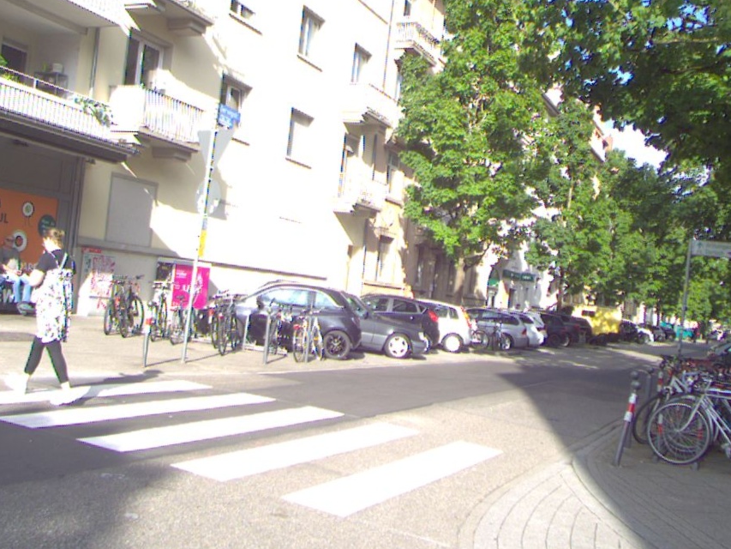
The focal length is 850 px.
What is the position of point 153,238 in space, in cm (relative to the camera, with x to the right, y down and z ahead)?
(-547, -91, 2164)

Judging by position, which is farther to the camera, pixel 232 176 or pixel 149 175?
pixel 232 176

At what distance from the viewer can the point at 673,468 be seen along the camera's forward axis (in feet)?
30.4

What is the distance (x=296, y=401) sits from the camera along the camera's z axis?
34.6 feet

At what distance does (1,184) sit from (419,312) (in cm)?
1137

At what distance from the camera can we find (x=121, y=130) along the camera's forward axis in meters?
19.6

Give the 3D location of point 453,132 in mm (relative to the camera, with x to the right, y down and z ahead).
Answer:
(2734, -4249, 26559)

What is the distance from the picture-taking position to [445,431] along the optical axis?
33.0 ft

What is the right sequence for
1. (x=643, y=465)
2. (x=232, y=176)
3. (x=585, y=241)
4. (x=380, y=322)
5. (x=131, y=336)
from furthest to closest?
1. (x=585, y=241)
2. (x=232, y=176)
3. (x=380, y=322)
4. (x=131, y=336)
5. (x=643, y=465)

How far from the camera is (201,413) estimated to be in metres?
9.00

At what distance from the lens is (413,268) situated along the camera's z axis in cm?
3830

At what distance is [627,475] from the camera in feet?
28.3

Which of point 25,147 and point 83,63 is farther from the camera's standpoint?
point 83,63

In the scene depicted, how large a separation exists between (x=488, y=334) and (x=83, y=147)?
15.8 metres

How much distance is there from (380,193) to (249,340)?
18.3 m

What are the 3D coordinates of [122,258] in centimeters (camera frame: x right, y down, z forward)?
(-600, -38, 2071)

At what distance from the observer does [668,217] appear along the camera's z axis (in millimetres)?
32462

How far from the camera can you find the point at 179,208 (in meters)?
22.5

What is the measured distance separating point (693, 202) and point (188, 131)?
1936 centimetres

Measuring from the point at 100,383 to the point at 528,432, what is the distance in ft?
17.6

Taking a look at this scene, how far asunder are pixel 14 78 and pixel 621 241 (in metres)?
48.8

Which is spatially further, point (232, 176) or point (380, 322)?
point (232, 176)

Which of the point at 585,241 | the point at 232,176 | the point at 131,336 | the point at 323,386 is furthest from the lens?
the point at 585,241
